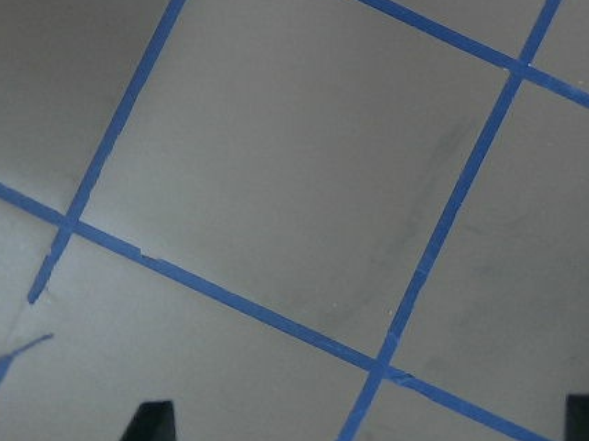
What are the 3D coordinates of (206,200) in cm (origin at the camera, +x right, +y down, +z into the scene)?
(-6.4, -1.5, 46.6)

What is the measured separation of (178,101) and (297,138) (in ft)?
0.296

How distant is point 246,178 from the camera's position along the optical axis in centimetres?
46.4

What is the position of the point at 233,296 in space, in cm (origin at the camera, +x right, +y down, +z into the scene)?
(-4.4, 5.5, 47.0)

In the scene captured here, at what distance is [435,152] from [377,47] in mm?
87

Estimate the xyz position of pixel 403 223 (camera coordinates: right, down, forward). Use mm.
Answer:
(79, 2, 460)

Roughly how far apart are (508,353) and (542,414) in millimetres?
51

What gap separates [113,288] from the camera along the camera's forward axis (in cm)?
47.4

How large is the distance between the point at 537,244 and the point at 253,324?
214 mm

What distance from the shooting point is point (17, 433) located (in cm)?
48.5

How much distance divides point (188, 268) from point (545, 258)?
259mm

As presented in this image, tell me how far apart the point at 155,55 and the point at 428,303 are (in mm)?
268

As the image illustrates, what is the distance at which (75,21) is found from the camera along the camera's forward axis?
46.3 centimetres

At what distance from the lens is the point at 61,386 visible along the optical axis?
1.579 feet

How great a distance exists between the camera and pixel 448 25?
1.472 ft

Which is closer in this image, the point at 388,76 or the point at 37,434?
the point at 388,76

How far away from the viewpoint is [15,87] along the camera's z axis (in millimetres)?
468

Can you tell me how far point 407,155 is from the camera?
0.456 metres

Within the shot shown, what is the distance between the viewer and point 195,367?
475 mm
